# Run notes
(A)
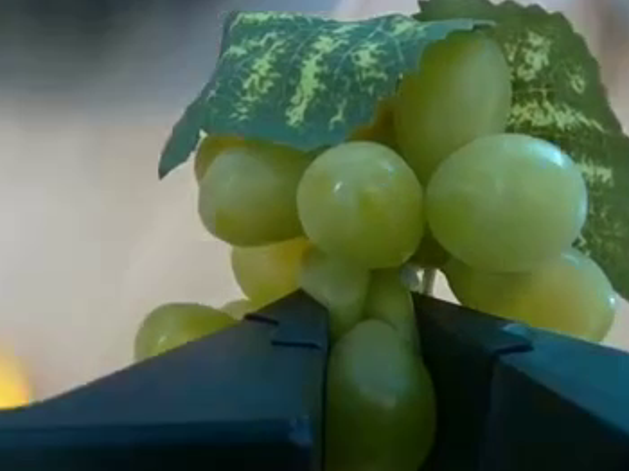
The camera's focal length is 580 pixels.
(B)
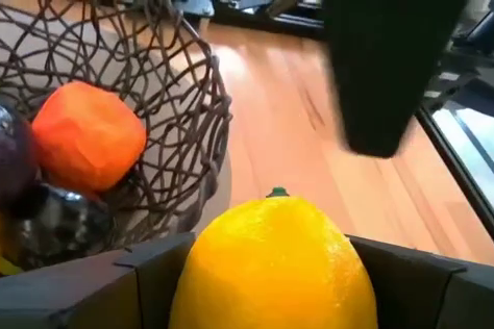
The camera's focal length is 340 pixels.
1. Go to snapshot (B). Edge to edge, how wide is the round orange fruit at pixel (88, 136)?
About 2.7 in, judging by the image.
